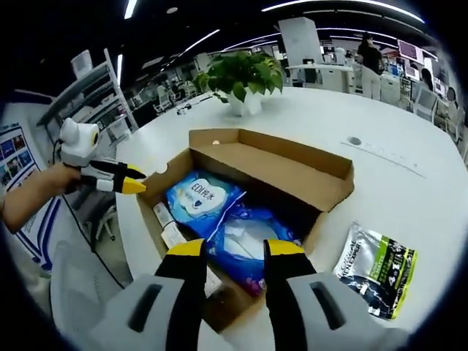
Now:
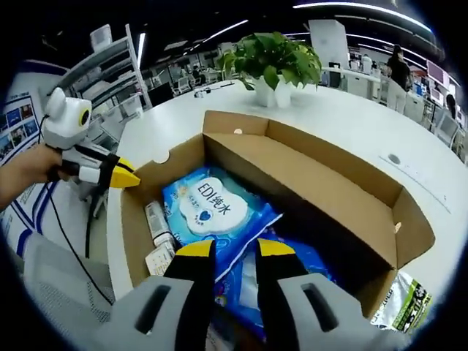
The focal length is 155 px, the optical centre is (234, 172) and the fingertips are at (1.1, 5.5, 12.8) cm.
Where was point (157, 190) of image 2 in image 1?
[161, 194]
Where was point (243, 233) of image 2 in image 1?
[223, 207]
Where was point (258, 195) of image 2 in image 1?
[232, 183]
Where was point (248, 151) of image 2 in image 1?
[224, 156]
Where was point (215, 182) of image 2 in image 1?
[203, 181]
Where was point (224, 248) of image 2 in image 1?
[212, 219]
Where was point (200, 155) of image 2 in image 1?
[190, 164]
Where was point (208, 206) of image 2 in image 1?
[199, 197]
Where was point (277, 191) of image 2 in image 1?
[247, 180]
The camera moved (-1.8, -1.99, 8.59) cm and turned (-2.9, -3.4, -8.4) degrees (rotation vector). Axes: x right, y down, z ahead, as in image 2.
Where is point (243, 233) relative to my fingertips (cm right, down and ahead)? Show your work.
Same point in image 1: (223, 207)
Lens distortion: too large to triangulate
Depth by eye: about 14.0 cm
Right of the camera: about 0.9 cm
Down from the camera: about 5.9 cm
Offset = (right, down, depth) - fingertips = (0.9, 5.9, 14.0) - (1.1, 5.5, 12.8) = (-0.2, 0.4, 1.2) cm
Between the fingers? maybe
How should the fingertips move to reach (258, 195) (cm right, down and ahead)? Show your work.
Same point in image 1: (232, 183)
Lens distortion: small
Corrected for the turn = (232, 183) rotated by (2.9, 3.4, 8.4) degrees = (240, 175)
Disparity in y = 175 - 195 = -20 px
Pixels from centre = 175 - 172 = 3 px
Depth = (focal length * move down - pixels from centre * move ahead) / disparity = (155 * (-1.99) - 3 * 8.59) / (-20) = (-308.45 - 25.77) / (-20) = -334.22 / (-20) = 16.7 cm
Right of the camera = (x - centre x) * depth / focal length = (258 - 234) * 16.7 / 155 = 2.6 cm
Down from the camera = (y - centre y) * depth / focal length = (195 - 172) * 16.7 / 155 = 2.5 cm
Offset = (right, down, depth) - fingertips = (2.6, 2.5, 16.7) - (1.1, 5.5, 12.8) = (1.5, -3.0, 3.9) cm
Between the fingers? no
